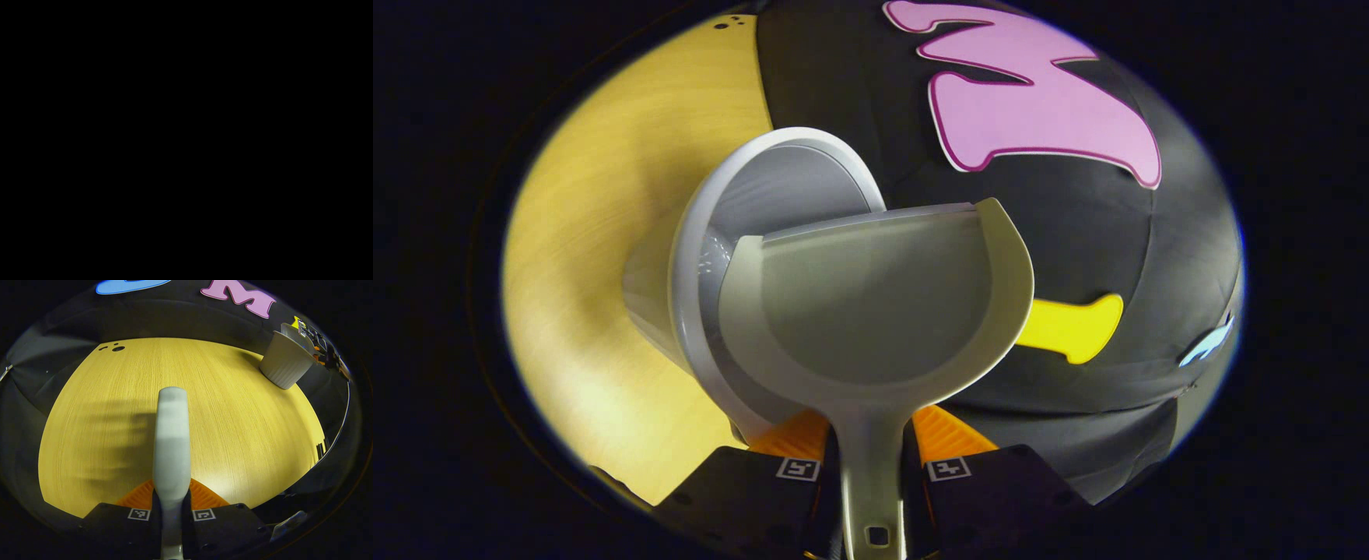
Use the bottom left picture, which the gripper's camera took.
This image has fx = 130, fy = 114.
**Question:** Guess how far the tabletop @ <232, 415> is from the lens.
A: 89.6 cm
B: 16.0 cm
C: 50.4 cm
D: 28.4 cm
**Answer:** D

**Question:** From where this photo was taken, how far away is the broom @ <172, 436>?
A: 12.1 cm
B: 35.7 cm
C: 20.8 cm
**Answer:** A

**Question:** What's the range from the camera to the point at <190, 335>?
A: 105.8 cm
B: 50.2 cm
**Answer:** B

**Question:** Could you check which is nearer to the camera, the point at <153, 405> or the point at <80, 470>?
A: the point at <153, 405>
B: the point at <80, 470>
**Answer:** B

**Question:** Find the distance between the point at <79, 455> and the camera.
A: 46.1 cm
B: 77.1 cm
C: 27.5 cm
D: 16.5 cm
**Answer:** D

**Question:** From the camera's point of view, is the point at <192, 472> or the point at <204, 424> farther away?
A: the point at <204, 424>
B: the point at <192, 472>
**Answer:** A

**Question:** depth from camera for the point at <174, 417>
A: 21.5 cm
B: 13.2 cm
**Answer:** B

**Question:** What is the true 3D distance from the tabletop @ <232, 415> to the point at <79, 455>?
A: 34.8 cm
B: 18.0 cm
**Answer:** A

